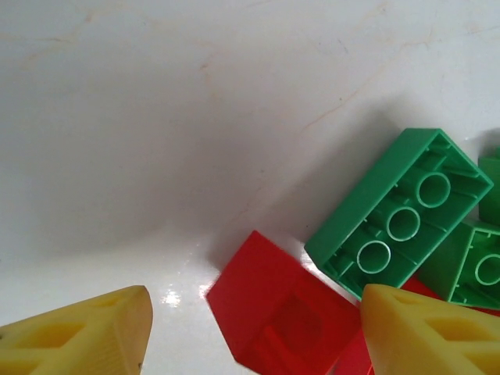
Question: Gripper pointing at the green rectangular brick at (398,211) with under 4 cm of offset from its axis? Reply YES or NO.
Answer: NO

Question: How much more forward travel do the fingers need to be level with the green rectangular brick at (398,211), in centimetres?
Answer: 2.8 cm

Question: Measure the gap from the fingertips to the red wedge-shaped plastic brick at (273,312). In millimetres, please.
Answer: 7 mm

